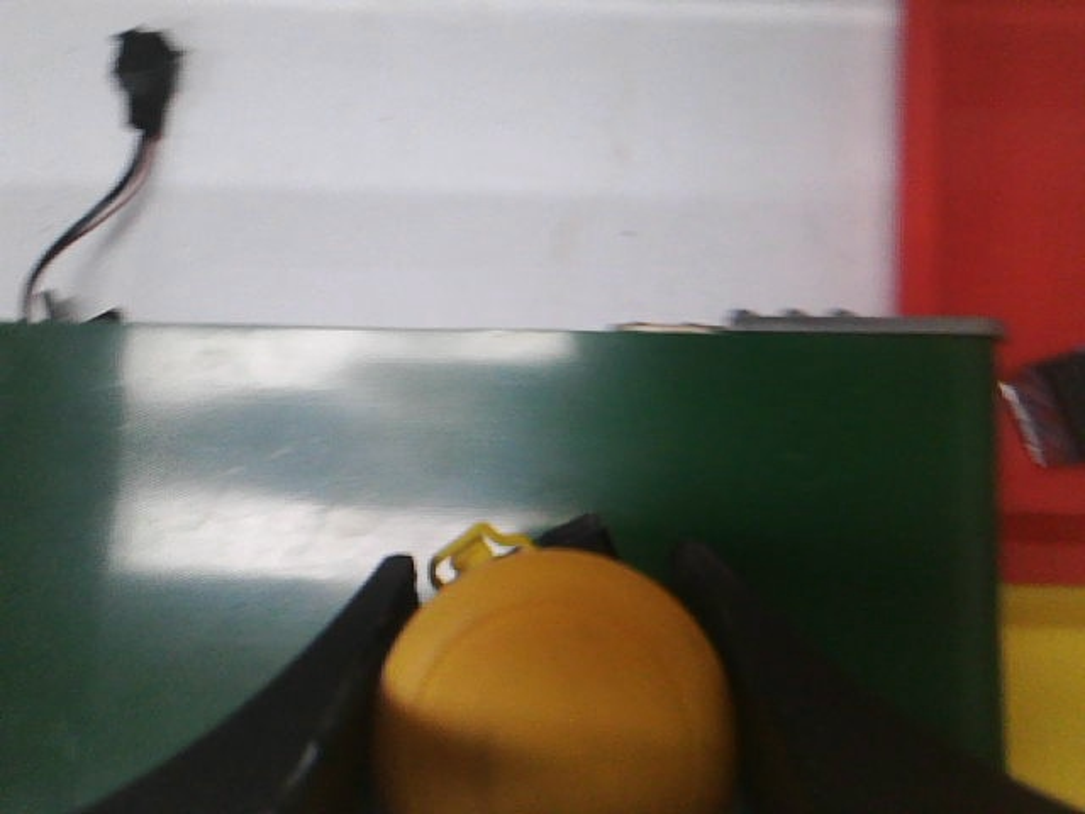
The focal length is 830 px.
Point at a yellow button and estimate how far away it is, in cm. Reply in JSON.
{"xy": [551, 696], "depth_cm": 8.1}
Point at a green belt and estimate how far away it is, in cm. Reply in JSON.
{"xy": [511, 441], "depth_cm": 23.6}
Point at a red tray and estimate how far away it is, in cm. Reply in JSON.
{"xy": [992, 170], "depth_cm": 32.1}
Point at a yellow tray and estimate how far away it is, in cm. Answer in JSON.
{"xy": [1043, 680], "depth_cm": 28.3}
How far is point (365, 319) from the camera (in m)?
0.320
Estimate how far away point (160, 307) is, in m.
0.324
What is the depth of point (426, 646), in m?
0.088
